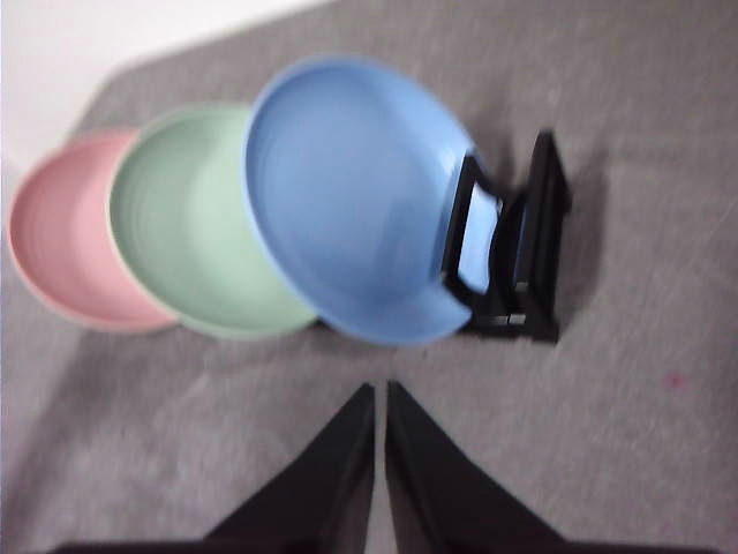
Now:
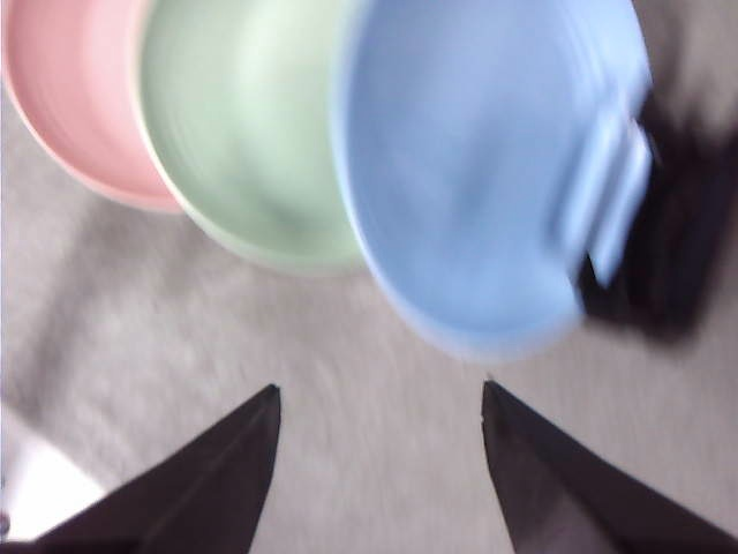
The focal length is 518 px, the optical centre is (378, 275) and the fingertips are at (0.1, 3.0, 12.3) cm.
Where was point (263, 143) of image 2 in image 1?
[215, 261]
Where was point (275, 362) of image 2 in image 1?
[231, 448]
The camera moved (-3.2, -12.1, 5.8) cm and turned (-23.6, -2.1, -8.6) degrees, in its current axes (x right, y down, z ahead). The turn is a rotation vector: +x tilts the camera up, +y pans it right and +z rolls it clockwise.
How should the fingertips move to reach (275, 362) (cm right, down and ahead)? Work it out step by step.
In image 1: (231, 448)
Lens distortion: small
Corrected for the turn = (231, 448) rotated by (23.6, 2.1, 8.6) degrees = (250, 208)
Parallax in y = 208 − 362 = -154 px
Pixels from centre = 208 − 275 = -67 px
Depth = (focal length × move down − pixels from centre × move ahead) / parallax = (518 × (-12.1) − (-67) × 5.8) / (-154) = (-6267.8 − (-388.6)) / (-154) = -5879.2 / (-154) = 38.2 cm
Right of the camera = (x − centre x) × depth / focal length = (275 − 378) × 38.2 / 518 = -7.6 cm
Down from the camera = (y − centre y) × depth / focal length = (362 − 275) × 38.2 / 518 = 6.4 cm
Offset = (right, down, depth) − fingertips = (-7.6, 6.4, 38.2) − (0.1, 3.0, 12.3) = (-7.7, 3.4, 25.9) cm
Would closing now pinch that exact spot? no
